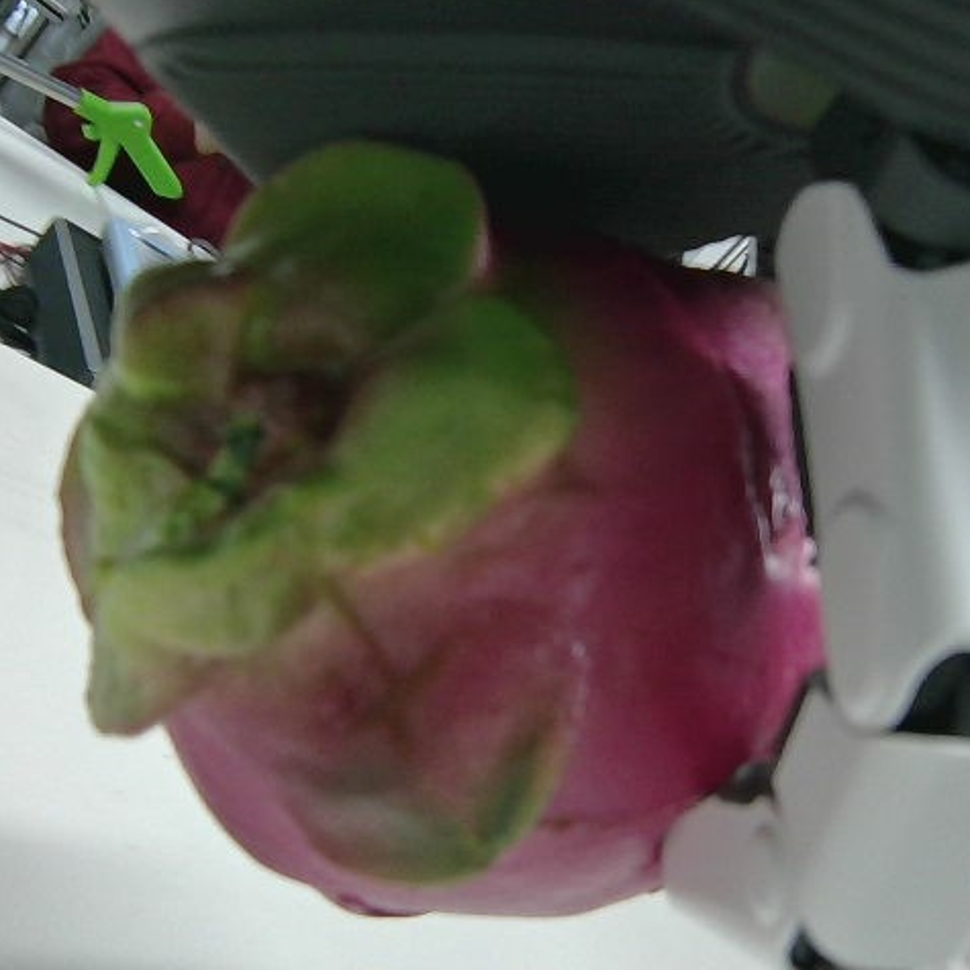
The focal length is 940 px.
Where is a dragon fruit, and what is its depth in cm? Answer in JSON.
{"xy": [435, 531], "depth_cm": 8.2}
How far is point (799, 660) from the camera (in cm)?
10.1
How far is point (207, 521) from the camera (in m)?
0.084
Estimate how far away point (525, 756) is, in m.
0.088
